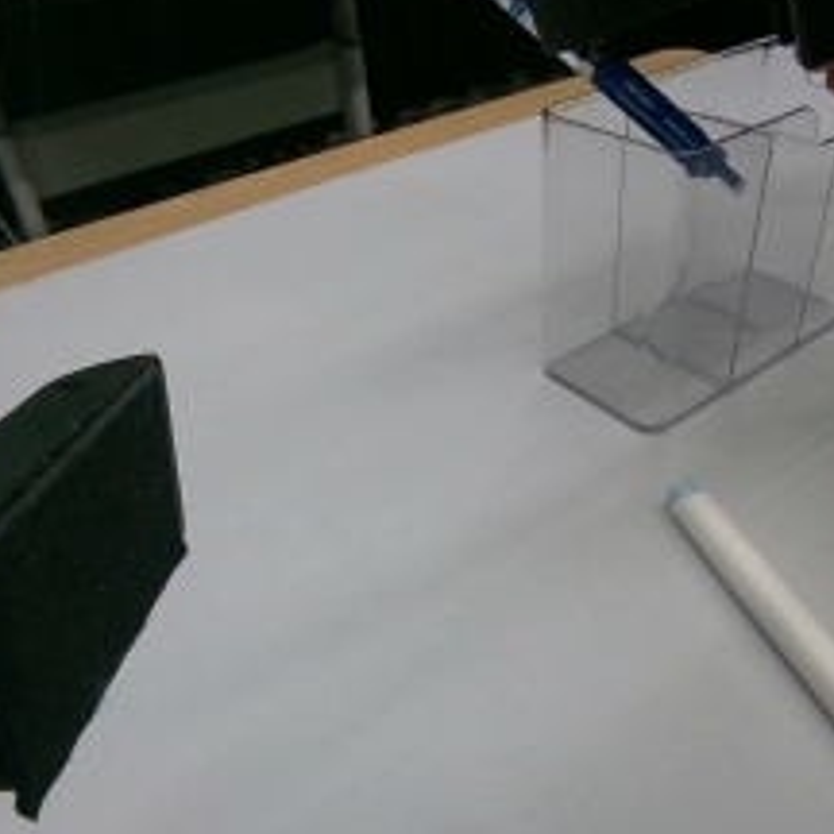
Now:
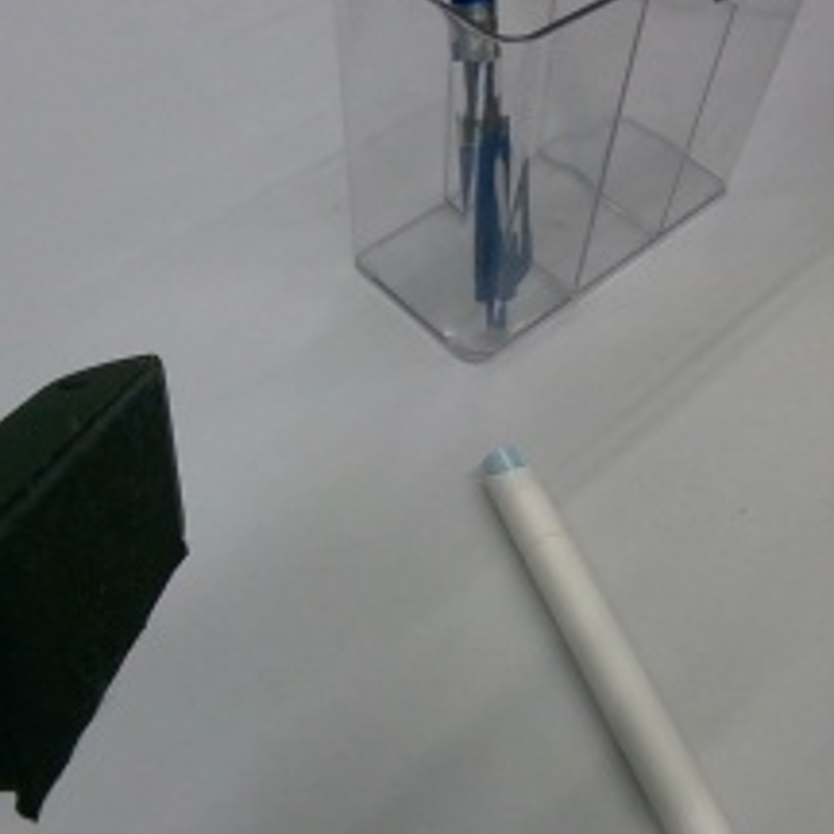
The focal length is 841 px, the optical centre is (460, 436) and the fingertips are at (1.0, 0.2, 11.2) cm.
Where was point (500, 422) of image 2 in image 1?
[675, 476]
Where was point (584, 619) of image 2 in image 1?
[770, 599]
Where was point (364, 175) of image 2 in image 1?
[553, 312]
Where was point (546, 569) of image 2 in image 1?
[731, 566]
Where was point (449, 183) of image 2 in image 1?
[617, 318]
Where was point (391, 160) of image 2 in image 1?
[572, 304]
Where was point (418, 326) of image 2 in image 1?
[601, 411]
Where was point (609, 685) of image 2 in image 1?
[801, 650]
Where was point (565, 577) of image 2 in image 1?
[750, 565]
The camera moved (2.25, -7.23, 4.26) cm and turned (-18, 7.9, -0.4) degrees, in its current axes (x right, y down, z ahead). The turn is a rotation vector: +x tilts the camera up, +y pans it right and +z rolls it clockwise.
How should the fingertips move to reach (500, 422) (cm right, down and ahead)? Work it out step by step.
Match in image 1: (675, 476)
Lens distortion: small
Corrected for the turn = (675, 476) rotated by (18, -7.9, 0.4) degrees = (560, 209)
Parallax in y = 209 − 422 = -213 px
Pixels from centre = 209 − 436 = -227 px
Depth = (focal length × move down − pixels from centre × move ahead) / parallax = (841 × (-7.23) − (-227) × 4.26) / (-213) = (-6080.43 − (-967.02)) / (-213) = -5113.41 / (-213) = 24.0 cm
Right of the camera = (x − centre x) × depth / focal length = (500 − 460) × 24.0 / 841 = 1.1 cm
Down from the camera = (y − centre y) × depth / focal length = (422 − 436) × 24.0 / 841 = -0.4 cm
From the fingertips = (right, down, depth) − fingertips = (1.1, -0.4, 24.0) − (1.0, 0.2, 11.2) = (0.1, -0.6, 12.8) cm
If I closed now, would that point be between the fingertips? no
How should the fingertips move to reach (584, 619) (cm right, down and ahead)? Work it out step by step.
Match in image 1: (770, 599)
Lens distortion: small
Corrected for the turn = (770, 599) rotated by (18, -7.9, 0.4) degrees = (640, 332)
Parallax in y = 332 − 619 = -287 px
Pixels from centre = 332 − 436 = -104 px
Depth = (focal length × move down − pixels from centre × move ahead) / parallax = (841 × (-7.23) − (-104) × 4.26) / (-287) = (-6080.43 − (-443.04)) / (-287) = -5637.39 / (-287) = 19.6 cm
Right of the camera = (x − centre x) × depth / focal length = (584 − 460) × 19.6 / 841 = 2.9 cm
Down from the camera = (y − centre y) × depth / focal length = (619 − 436) × 19.6 / 841 = 4.3 cm
From the fingertips = (right, down, depth) − fingertips = (2.9, 4.3, 19.6) − (1.0, 0.2, 11.2) = (1.9, 4.1, 8.4) cm
If I closed now, would that point be between the fingertips? no
